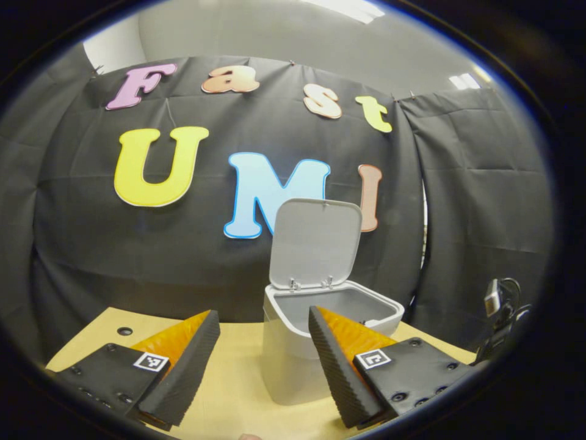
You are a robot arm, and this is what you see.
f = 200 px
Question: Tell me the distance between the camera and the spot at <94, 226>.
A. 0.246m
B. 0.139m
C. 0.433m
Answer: C

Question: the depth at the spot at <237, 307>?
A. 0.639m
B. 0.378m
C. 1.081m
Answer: A

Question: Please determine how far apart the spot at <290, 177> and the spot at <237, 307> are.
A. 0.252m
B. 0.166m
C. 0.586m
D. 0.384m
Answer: C

